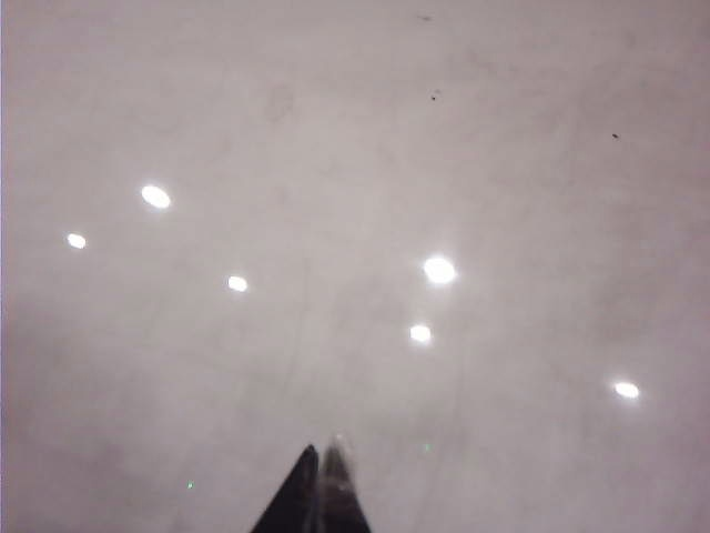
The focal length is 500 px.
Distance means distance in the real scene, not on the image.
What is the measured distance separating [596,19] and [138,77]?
1.077ft

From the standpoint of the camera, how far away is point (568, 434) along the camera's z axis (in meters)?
0.262

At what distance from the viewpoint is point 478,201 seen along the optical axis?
1.027 ft

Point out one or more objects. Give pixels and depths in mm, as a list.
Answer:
- whiteboard (356, 167): 325 mm

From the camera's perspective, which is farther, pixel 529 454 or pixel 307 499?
pixel 529 454

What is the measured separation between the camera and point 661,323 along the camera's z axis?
0.920 feet

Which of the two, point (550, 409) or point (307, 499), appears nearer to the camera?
point (307, 499)

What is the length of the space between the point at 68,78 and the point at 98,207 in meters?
0.112

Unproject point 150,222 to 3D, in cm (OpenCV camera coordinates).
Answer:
(-13.1, -2.6, 31.3)

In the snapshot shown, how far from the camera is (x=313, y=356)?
11.03 inches

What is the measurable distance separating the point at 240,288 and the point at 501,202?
0.167 m

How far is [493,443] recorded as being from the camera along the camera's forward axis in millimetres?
261

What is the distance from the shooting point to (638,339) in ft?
0.912

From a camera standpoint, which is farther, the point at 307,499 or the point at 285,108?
the point at 285,108

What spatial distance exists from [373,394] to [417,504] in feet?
0.189

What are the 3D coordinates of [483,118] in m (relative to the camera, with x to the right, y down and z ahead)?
(0.081, -0.097, 0.336)

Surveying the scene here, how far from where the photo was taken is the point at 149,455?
26.4 cm

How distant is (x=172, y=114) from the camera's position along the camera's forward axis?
344 millimetres
